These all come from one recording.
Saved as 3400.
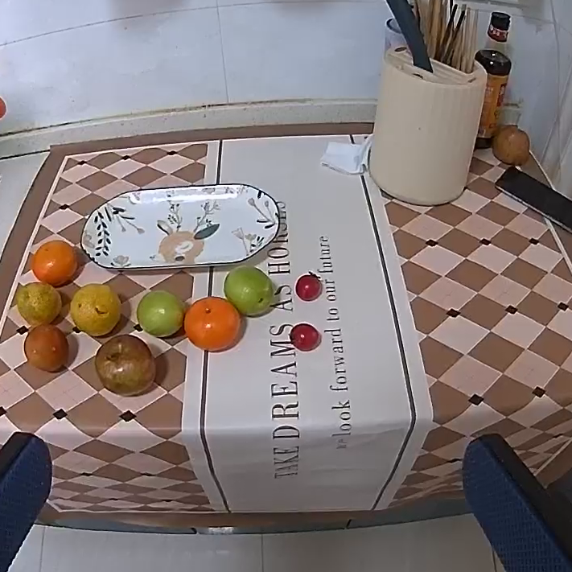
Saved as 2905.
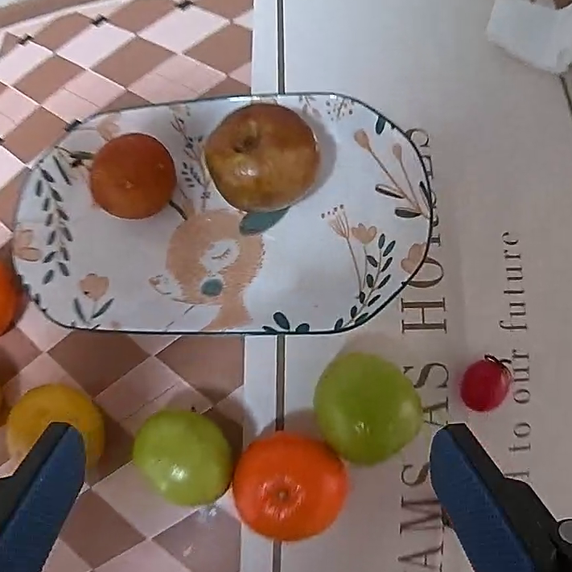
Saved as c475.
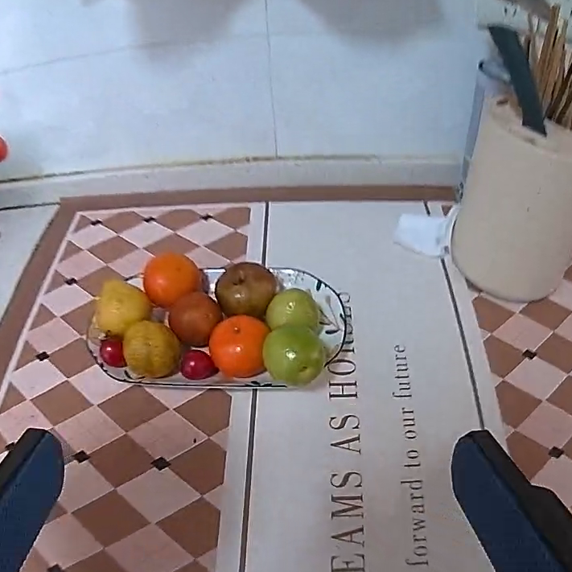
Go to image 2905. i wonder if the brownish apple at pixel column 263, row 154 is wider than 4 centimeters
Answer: Yes
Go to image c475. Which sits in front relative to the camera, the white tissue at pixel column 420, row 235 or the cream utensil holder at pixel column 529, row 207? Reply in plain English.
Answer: The cream utensil holder is nearer the lens.
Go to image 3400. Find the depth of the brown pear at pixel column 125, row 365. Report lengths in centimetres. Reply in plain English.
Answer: Maybe 51.7 centimeters.
